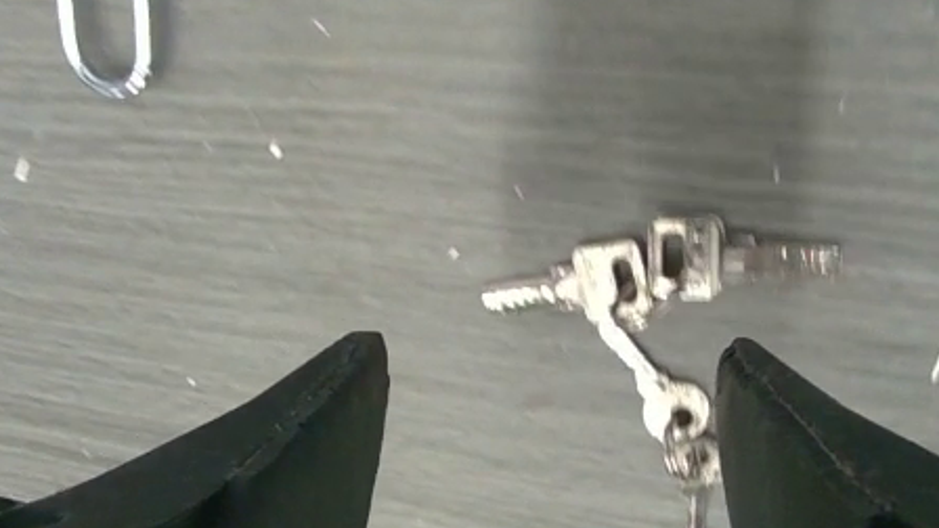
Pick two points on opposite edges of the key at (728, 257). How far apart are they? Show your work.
True size ≈ 4.0 cm
Edges: (648, 257), (839, 257)
Apparent size = 839 - 648 = 191 px
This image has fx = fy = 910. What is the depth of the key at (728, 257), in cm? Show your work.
Depth = focal length · true size / apparent size = 910 · 4.0 / 191 = 19.1 cm
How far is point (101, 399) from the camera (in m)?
0.263
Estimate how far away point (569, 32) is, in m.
0.188
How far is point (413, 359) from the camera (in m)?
0.228
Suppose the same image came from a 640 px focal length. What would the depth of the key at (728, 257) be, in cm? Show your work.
Depth = focal length · true size / apparent size = 640 · 4.0 / 191 = 13.4 cm
